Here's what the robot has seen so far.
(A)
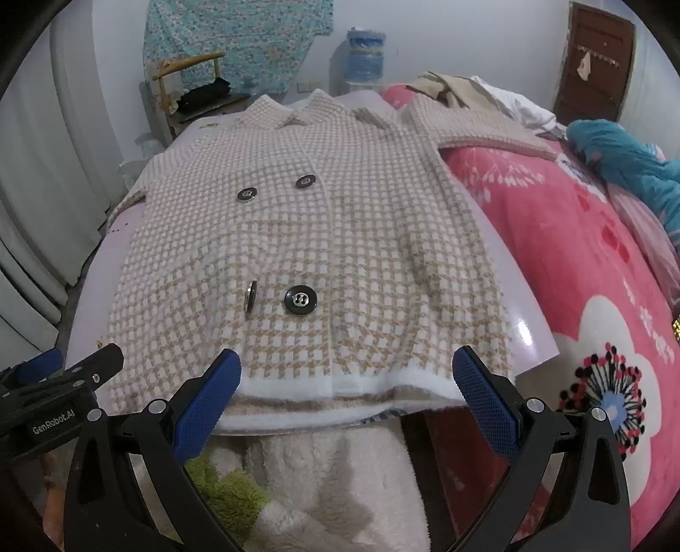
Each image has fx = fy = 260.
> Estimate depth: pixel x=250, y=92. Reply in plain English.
Looking through the camera, pixel x=250, y=92 is about 135.9 centimeters away.
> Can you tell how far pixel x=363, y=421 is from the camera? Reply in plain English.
From the lens, pixel x=363, y=421 is about 16.3 centimeters away.
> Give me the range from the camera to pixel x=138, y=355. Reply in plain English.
The estimated depth of pixel x=138, y=355 from the camera is 16.9 centimeters.
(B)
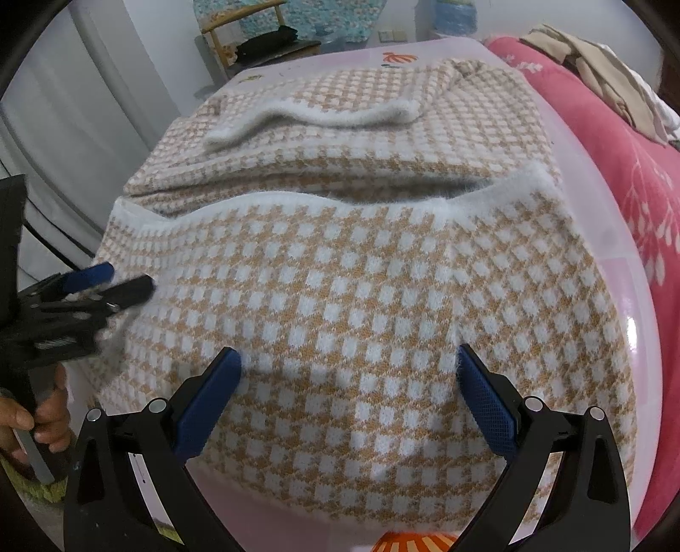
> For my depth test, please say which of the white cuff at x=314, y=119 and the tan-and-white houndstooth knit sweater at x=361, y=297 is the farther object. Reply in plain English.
Measured from the camera, the farther of the white cuff at x=314, y=119 and the tan-and-white houndstooth knit sweater at x=361, y=297 is the white cuff.
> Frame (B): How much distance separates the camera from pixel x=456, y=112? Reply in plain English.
The camera sees pixel x=456, y=112 at a depth of 13.7 centimeters.
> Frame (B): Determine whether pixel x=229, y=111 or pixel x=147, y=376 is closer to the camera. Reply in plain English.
In the depth comparison of pixel x=229, y=111 and pixel x=147, y=376, the closer one is pixel x=147, y=376.
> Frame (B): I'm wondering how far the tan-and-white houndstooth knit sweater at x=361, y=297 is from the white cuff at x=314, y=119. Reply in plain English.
Between the white cuff at x=314, y=119 and the tan-and-white houndstooth knit sweater at x=361, y=297, the distance is 13.1 centimeters.
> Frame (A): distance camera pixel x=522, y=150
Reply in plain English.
The distance from the camera to pixel x=522, y=150 is 38.2 centimeters.
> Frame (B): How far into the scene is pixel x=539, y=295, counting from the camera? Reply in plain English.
The z-distance from the camera to pixel x=539, y=295 is 9.1 centimeters.
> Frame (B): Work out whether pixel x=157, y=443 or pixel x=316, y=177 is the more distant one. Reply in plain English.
Checking pixel x=157, y=443 against pixel x=316, y=177, the farther from the camera turns out to be pixel x=316, y=177.
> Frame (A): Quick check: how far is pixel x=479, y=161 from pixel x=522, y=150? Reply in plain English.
From pixel x=479, y=161 to pixel x=522, y=150 it is 16.8 centimeters.
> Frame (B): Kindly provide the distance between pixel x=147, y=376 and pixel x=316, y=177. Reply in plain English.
From pixel x=147, y=376 to pixel x=316, y=177 it is 14.9 centimeters.
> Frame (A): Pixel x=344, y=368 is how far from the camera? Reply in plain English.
The camera is separated from pixel x=344, y=368 by 17.4 centimeters.
